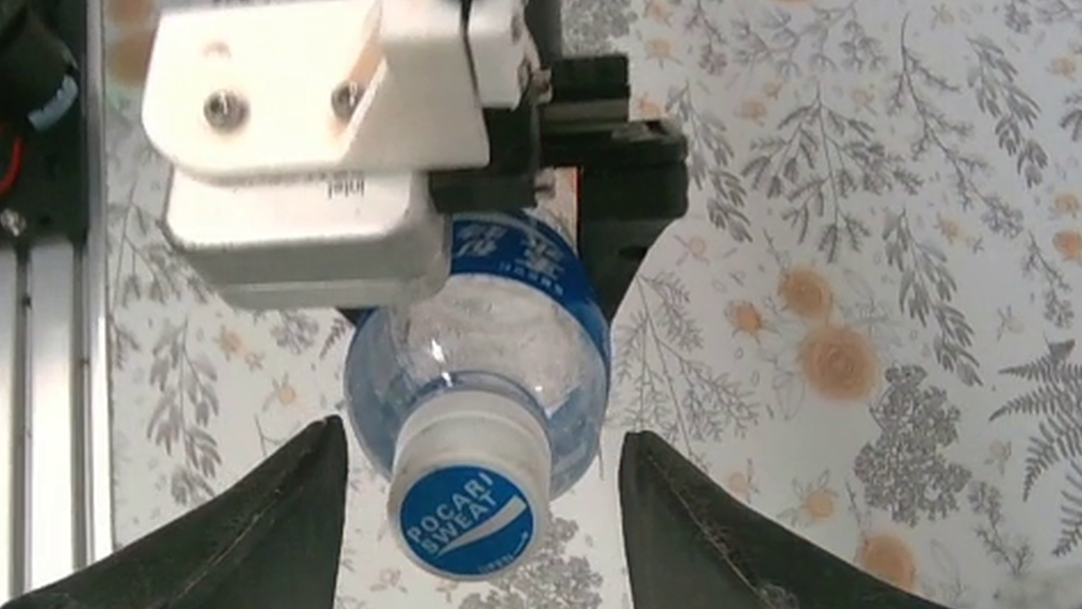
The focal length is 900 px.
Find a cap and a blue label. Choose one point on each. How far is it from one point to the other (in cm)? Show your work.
Cap: at (472, 463), depth ≈ 15.9 cm
Blue label: at (467, 520), depth ≈ 16.3 cm
Gap across the image ≈ 1.1 cm
Depth gap = 16.3 − 15.9 = 0.4 cm
Total distance = √(gap across the image² + depth gap²) = √(1.1² + 0.4²) = 1.2 cm
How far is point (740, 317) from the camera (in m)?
0.487
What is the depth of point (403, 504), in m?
0.162
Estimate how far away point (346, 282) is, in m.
0.146
